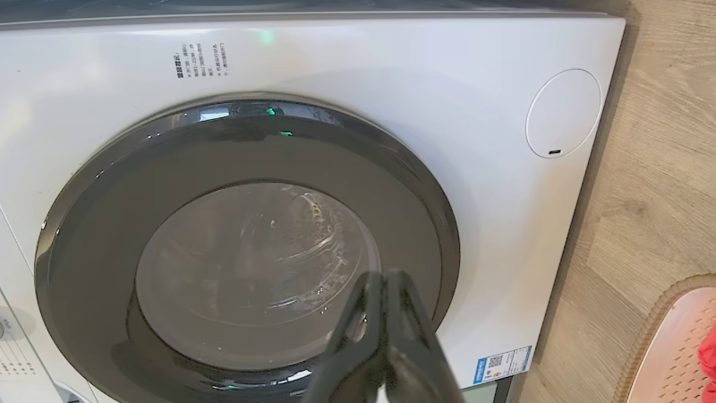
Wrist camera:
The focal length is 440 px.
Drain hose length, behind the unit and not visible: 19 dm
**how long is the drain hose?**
The drain hose is 19 dm long.

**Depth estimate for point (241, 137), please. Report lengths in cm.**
46.0

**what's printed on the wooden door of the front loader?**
The door isn't wood, it's dark and glossy with a clear window

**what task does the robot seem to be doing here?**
Probably laundry at the washing machine

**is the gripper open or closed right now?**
Looks closed, or nearly so

